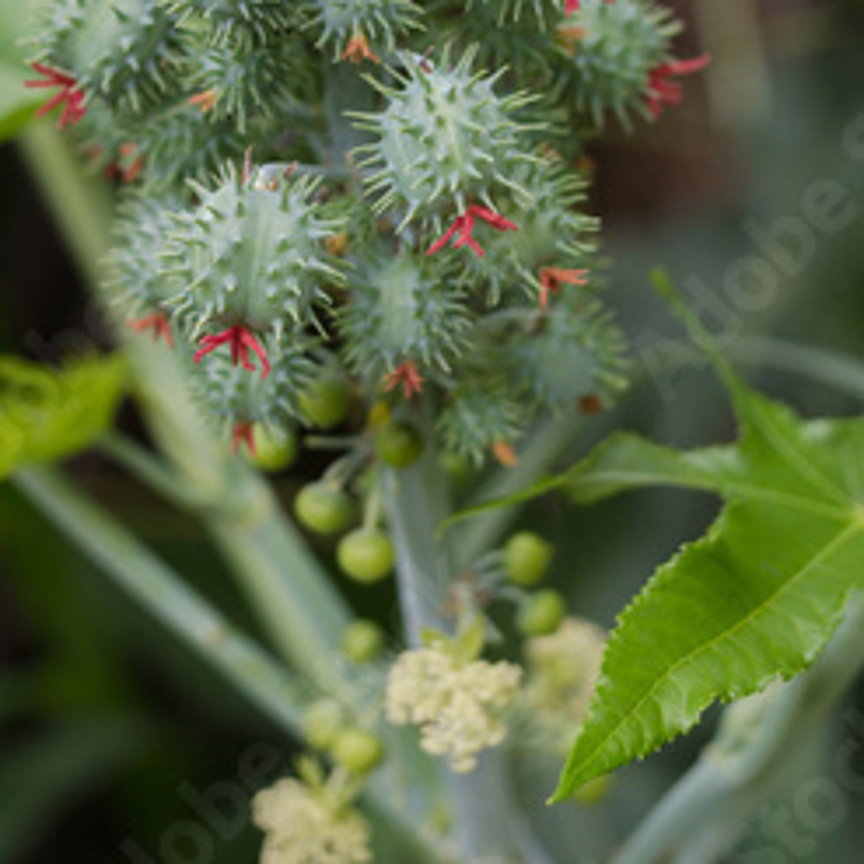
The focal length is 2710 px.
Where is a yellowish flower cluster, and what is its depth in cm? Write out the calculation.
Pixel: (561, 680)
Endpoints: (550, 746), (575, 620)
Size in pixels = sqrt((575 - 550)^2 + (746 - 620)^2) = 128 px
True size: about 2.0 cm
Distance = focal length * true size / size in pixels = 2710 * 2.0 / 128 = 42.3 cm
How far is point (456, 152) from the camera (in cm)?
34.9
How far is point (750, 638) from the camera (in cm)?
37.3
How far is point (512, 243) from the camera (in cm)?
36.7
